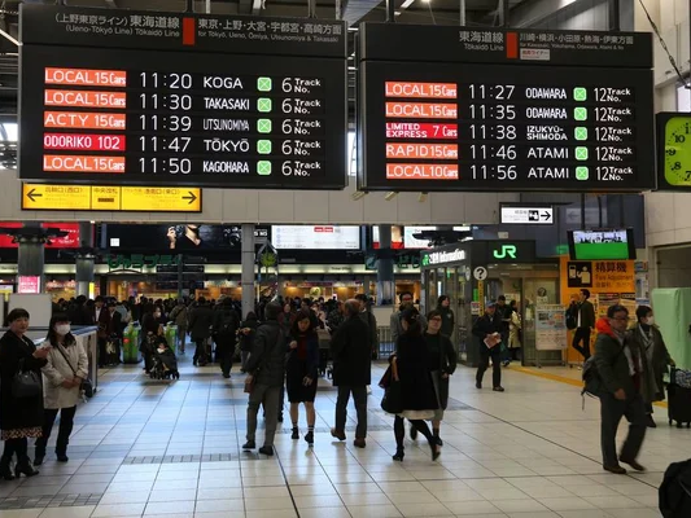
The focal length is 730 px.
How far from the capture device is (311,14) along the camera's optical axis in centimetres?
623

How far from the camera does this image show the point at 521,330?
55.4 ft

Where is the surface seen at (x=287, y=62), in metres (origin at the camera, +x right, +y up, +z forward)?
(-0.48, 1.60, 5.96)

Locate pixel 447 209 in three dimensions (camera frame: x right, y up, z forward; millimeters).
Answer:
(2331, 1137, 16682)

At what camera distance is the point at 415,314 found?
7325mm

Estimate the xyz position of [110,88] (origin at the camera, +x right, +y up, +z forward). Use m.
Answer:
(-1.87, 1.36, 5.80)

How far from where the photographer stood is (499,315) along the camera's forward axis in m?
13.4

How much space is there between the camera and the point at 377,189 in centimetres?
600

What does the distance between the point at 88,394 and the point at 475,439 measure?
4475 millimetres

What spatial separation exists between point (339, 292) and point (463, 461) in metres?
29.1

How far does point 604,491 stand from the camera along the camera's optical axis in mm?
6112

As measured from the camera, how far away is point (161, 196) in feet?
50.6

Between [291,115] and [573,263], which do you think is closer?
[291,115]

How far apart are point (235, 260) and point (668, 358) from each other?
26.9m

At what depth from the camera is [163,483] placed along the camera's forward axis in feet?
20.8

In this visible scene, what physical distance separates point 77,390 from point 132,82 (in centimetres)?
316

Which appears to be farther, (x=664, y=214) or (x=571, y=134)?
(x=664, y=214)

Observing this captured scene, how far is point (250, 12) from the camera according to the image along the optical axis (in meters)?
15.0

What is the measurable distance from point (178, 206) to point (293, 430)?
8.35 metres

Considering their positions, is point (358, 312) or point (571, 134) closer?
point (571, 134)

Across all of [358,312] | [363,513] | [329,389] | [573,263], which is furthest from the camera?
[573,263]

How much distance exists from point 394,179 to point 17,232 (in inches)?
761

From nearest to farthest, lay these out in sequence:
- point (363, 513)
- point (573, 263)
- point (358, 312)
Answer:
point (363, 513) → point (358, 312) → point (573, 263)
